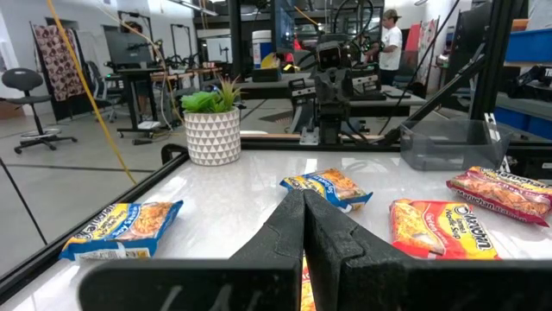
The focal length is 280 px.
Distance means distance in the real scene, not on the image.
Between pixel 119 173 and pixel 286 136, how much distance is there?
261.7cm

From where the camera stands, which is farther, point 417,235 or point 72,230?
point 72,230

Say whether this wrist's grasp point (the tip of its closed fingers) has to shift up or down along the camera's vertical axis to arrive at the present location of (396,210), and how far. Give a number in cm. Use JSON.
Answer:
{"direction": "down", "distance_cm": 5.5}

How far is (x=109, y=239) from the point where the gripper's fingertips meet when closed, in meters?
0.33

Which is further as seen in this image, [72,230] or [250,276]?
[72,230]

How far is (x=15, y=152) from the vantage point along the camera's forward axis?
3.58m

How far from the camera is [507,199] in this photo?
16.24 inches

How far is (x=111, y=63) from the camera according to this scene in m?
3.76

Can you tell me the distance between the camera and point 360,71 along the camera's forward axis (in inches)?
22.21

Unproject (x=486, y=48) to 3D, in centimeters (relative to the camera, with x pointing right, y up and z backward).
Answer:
(47.0, 24.6, -62.2)

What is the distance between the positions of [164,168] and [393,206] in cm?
48.4

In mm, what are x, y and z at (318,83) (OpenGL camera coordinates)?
(80, 148, -553)

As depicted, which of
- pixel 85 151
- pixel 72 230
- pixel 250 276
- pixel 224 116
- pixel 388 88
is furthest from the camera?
pixel 85 151

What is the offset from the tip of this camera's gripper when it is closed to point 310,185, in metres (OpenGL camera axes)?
(0.045, -0.028, -0.371)

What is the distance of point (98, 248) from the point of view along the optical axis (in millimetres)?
340

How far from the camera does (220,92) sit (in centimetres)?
68.2

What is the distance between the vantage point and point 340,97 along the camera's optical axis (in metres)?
0.53

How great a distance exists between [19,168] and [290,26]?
11.611 feet

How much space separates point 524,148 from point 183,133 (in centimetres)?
397.9

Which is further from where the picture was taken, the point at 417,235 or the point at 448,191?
the point at 448,191

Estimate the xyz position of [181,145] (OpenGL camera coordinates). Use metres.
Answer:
(-0.250, 0.032, -0.722)

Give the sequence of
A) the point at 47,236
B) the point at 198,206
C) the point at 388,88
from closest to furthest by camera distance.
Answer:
the point at 198,206, the point at 388,88, the point at 47,236

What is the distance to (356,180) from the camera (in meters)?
0.57

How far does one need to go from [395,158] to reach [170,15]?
18.497ft

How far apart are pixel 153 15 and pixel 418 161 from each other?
5.71 meters

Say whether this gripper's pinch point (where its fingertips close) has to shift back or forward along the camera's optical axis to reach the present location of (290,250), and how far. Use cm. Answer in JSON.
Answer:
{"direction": "back", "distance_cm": 4.7}

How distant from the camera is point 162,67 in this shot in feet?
13.99
